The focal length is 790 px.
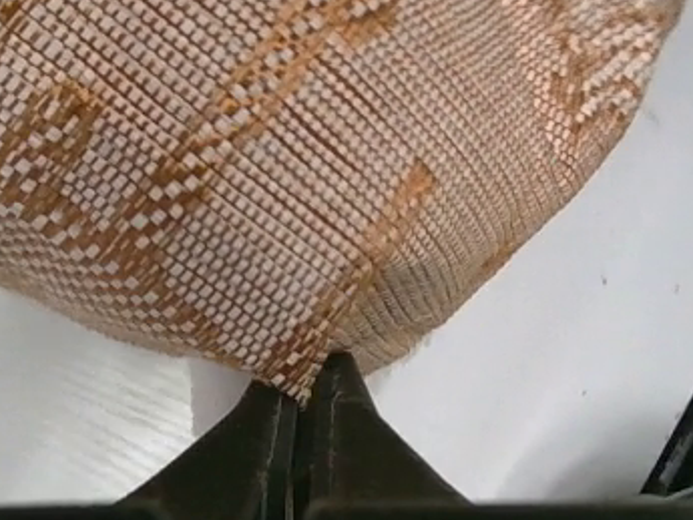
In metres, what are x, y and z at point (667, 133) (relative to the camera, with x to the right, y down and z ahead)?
(0.119, -0.047, 0.288)

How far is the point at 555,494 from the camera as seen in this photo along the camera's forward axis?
28.9 cm

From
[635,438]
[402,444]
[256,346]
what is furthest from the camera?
[635,438]

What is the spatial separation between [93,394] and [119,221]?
12.1 cm

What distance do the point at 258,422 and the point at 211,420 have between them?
134mm

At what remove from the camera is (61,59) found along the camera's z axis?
0.339 ft

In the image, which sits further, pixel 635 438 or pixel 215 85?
pixel 635 438

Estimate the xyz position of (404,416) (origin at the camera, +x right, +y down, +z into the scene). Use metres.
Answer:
(0.019, 0.051, 0.258)

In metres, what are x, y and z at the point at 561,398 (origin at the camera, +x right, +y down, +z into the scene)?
(0.078, 0.050, 0.284)

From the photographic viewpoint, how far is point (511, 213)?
129 mm

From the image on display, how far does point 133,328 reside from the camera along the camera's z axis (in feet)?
0.399

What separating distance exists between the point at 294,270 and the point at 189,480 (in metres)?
0.038

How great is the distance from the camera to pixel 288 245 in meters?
0.113

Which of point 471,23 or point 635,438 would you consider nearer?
point 471,23

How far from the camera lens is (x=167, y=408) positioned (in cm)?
22.6

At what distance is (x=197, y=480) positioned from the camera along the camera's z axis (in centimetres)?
8.5

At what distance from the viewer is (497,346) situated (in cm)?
26.9

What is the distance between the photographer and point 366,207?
0.115 m

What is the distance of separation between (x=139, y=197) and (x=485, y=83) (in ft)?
0.180

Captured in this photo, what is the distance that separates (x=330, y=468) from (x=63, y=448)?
0.152 metres

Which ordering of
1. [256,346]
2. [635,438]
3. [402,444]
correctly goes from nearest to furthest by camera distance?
[402,444] → [256,346] → [635,438]

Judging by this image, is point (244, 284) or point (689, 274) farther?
point (689, 274)

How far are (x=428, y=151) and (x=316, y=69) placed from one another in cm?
2.1
